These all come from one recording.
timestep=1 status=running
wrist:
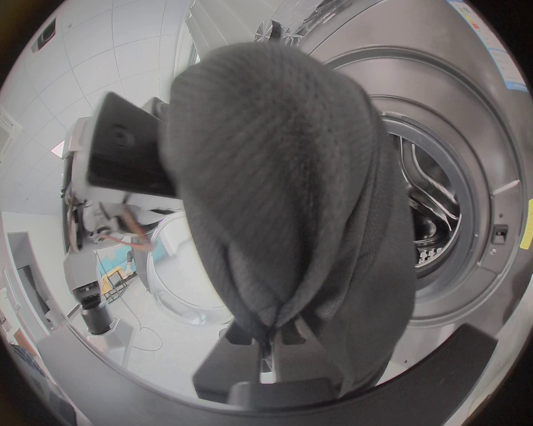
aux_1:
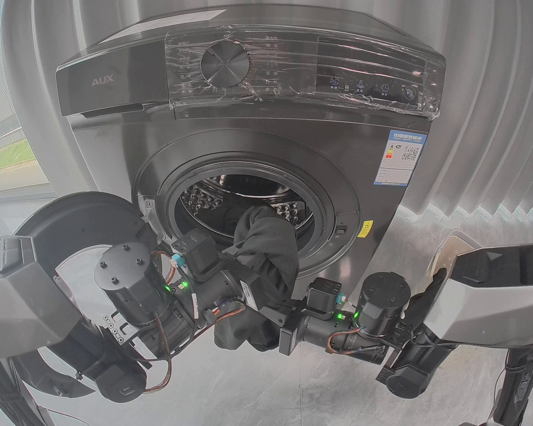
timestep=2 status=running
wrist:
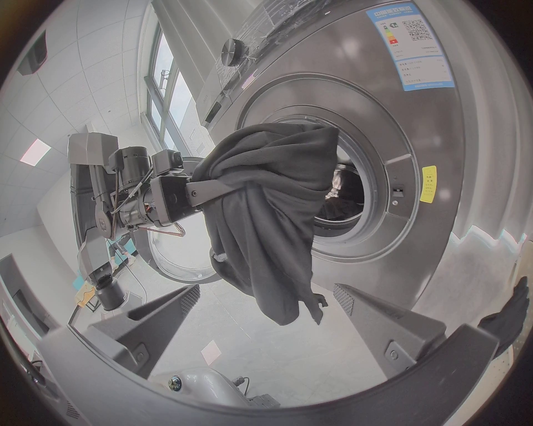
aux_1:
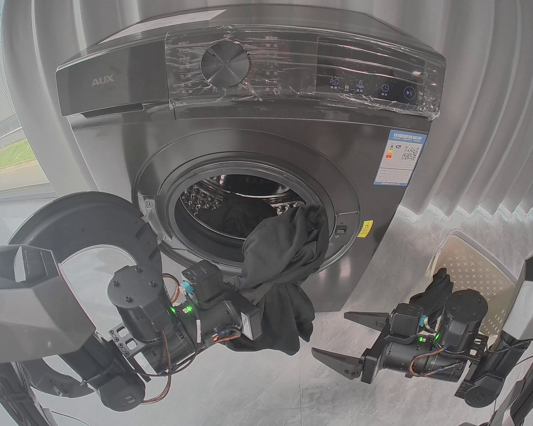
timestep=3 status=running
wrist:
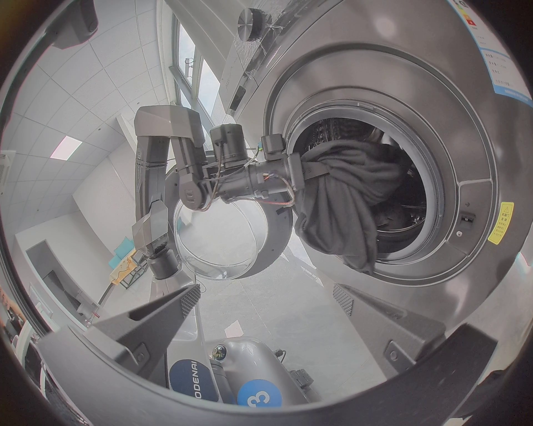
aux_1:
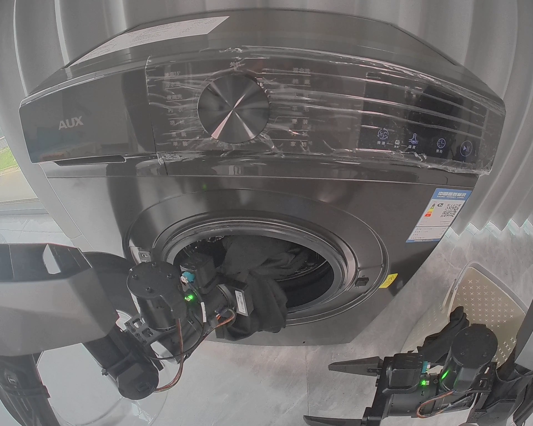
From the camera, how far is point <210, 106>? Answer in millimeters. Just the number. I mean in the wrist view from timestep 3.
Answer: 1871
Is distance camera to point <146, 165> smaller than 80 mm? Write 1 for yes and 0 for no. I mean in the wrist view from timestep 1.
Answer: 1
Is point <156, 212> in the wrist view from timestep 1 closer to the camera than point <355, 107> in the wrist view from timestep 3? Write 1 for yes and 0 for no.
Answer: 1
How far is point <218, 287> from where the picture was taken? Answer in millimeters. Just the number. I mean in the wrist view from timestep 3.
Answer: 896
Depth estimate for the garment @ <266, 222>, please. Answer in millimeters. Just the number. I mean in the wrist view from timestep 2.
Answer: 141
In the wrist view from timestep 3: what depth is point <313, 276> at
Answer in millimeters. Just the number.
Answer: 637
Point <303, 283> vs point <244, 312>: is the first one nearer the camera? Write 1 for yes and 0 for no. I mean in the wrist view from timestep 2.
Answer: 1
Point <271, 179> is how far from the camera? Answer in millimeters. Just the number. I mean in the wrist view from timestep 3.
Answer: 179
